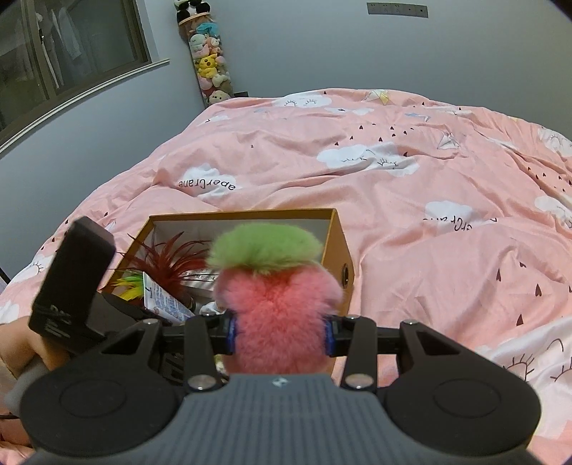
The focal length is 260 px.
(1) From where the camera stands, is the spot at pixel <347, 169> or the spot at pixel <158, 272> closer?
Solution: the spot at pixel <158, 272>
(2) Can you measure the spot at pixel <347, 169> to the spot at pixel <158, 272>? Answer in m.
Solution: roughly 0.416m
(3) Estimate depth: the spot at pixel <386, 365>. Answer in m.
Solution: roughly 0.213m
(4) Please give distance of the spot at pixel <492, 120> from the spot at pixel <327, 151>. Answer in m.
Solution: roughly 0.700m
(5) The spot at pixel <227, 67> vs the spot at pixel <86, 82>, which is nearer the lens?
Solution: the spot at pixel <86, 82>
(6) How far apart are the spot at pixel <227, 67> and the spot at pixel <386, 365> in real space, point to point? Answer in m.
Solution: roughly 2.328m
